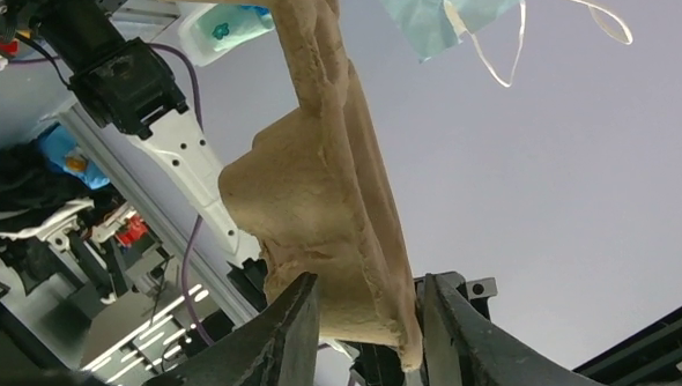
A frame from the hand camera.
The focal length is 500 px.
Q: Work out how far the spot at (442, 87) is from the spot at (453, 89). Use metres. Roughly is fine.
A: 0.02 m
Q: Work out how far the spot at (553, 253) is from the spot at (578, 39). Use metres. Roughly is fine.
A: 0.37 m
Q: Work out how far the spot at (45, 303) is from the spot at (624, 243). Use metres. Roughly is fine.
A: 4.99 m
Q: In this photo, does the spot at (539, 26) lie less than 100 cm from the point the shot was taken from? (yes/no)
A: yes
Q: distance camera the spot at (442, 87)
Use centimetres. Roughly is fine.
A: 81 cm
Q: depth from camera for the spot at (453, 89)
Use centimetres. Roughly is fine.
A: 81 cm
